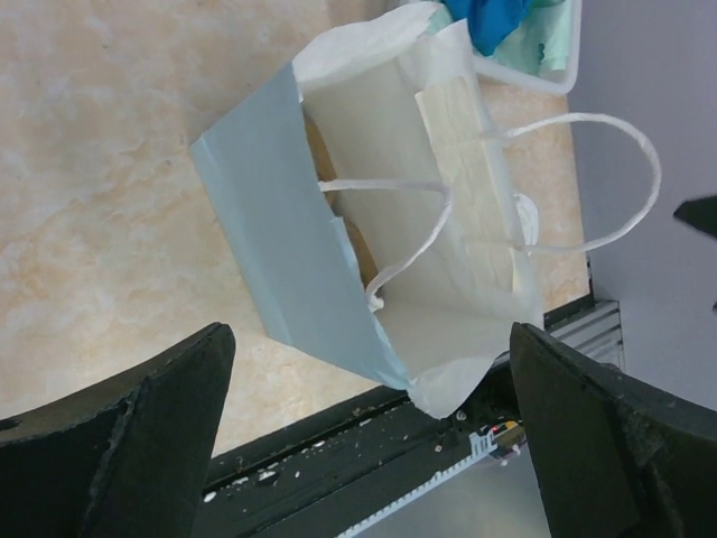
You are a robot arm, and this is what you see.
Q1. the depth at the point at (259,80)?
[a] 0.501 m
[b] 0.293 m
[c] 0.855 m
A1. [a] 0.501 m

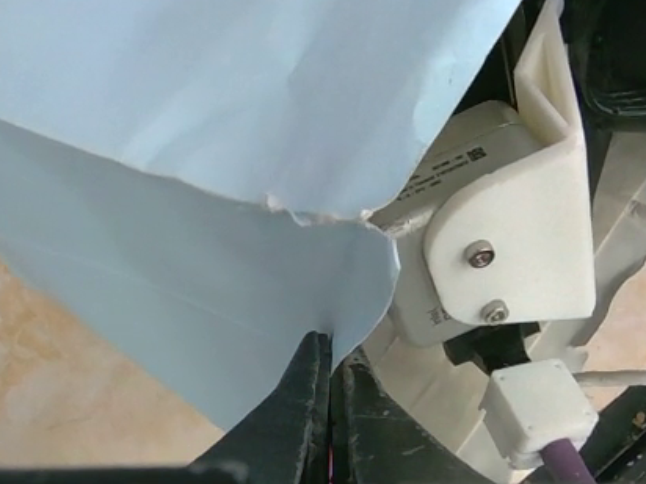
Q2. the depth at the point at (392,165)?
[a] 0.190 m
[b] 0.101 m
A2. [b] 0.101 m

